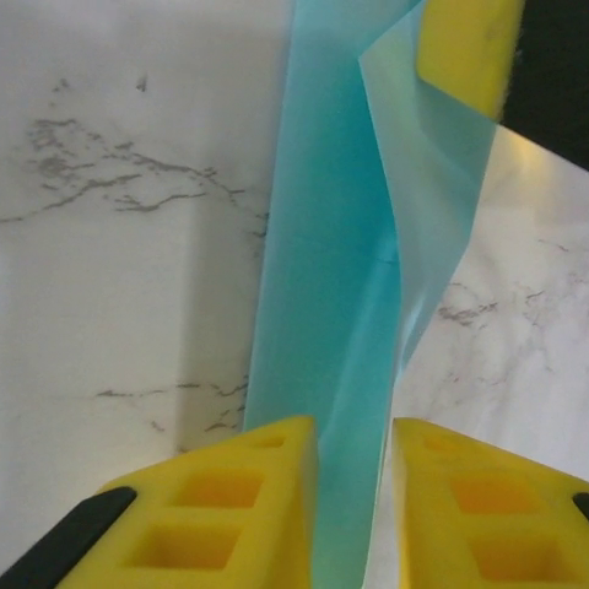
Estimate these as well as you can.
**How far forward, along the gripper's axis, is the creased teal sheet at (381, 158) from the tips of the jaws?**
1.3 in

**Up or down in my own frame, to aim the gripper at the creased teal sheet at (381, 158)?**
up

